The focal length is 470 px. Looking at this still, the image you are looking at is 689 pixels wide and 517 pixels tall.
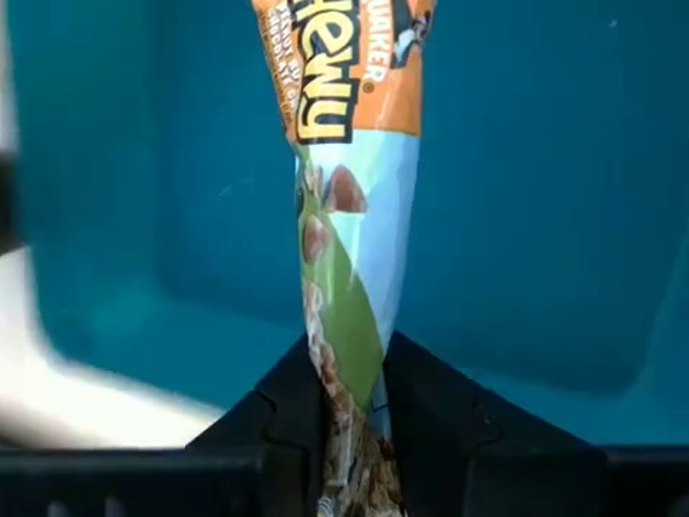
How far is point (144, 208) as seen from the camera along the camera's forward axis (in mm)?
225

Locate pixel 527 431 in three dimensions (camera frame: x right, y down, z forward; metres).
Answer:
(0.024, 0.023, 0.063)

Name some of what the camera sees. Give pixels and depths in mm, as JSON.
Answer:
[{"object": "granola bar", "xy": [346, 173], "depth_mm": 77}, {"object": "wrapper", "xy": [346, 366], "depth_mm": 79}]

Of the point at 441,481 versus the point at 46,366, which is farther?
the point at 46,366

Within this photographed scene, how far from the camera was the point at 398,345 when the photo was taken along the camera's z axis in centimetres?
9.6

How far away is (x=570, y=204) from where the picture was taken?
0.172m

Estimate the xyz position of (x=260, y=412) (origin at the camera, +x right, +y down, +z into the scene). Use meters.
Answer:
(-0.012, 0.022, 0.066)

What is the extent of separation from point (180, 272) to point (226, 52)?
10.5 centimetres

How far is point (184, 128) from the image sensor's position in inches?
8.18

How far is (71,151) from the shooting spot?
194 mm

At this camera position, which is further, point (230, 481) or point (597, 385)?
point (597, 385)

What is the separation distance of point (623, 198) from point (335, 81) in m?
0.133

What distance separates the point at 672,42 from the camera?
0.151 metres

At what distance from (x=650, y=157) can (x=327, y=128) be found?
0.134m

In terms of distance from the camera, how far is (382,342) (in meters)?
0.081

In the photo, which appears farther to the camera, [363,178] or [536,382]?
[536,382]

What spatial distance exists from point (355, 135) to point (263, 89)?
132mm

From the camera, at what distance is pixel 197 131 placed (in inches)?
8.13
